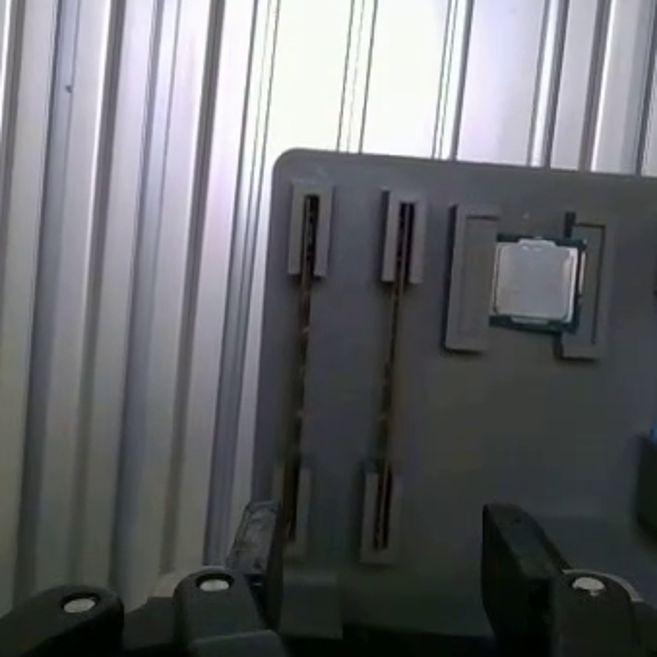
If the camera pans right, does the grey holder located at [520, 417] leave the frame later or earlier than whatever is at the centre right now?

Later.

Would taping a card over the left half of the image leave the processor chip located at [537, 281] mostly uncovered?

Yes.

